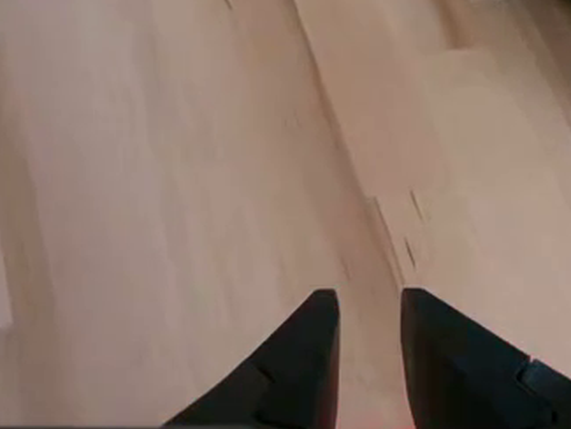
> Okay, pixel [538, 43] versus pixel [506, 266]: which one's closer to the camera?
Pixel [506, 266].
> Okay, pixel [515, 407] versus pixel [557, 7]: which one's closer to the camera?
Pixel [515, 407].
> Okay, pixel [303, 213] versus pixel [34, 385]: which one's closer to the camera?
Pixel [34, 385].
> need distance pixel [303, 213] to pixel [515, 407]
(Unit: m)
0.170 metres.
